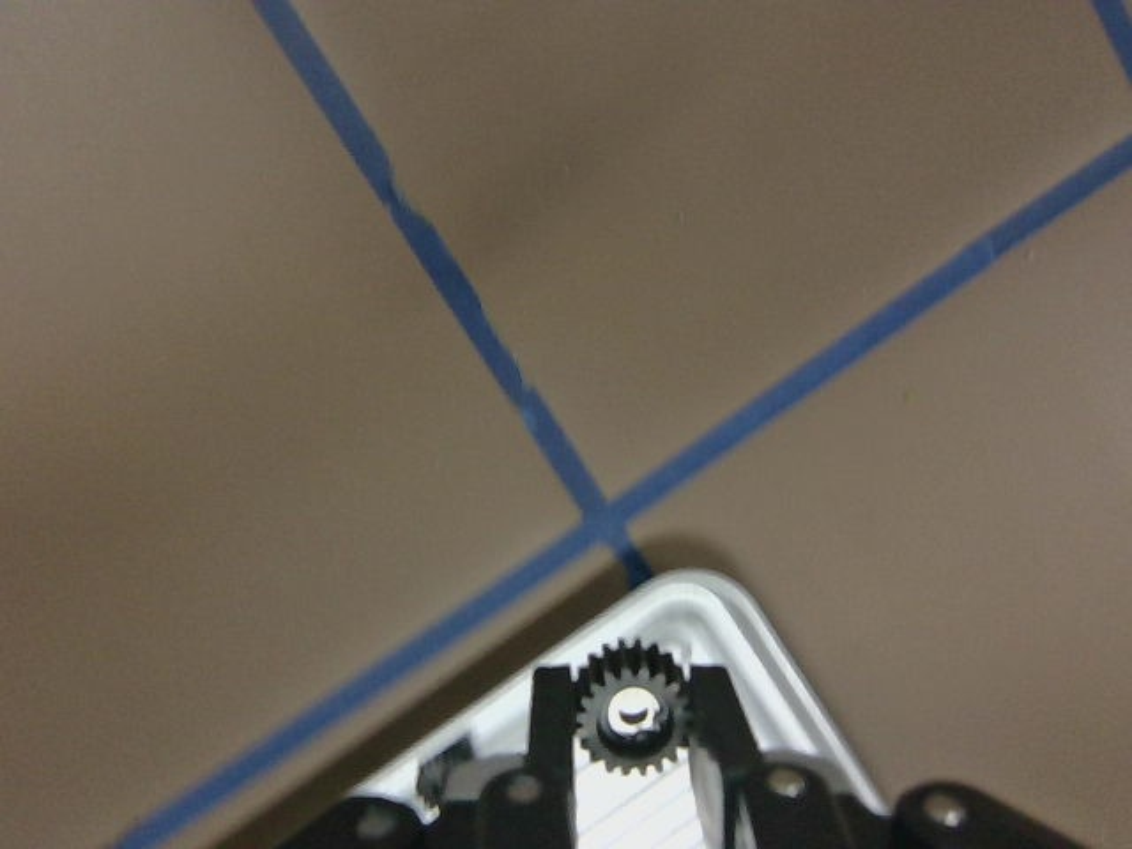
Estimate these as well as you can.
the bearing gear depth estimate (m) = 0.146
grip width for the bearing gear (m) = 0.019
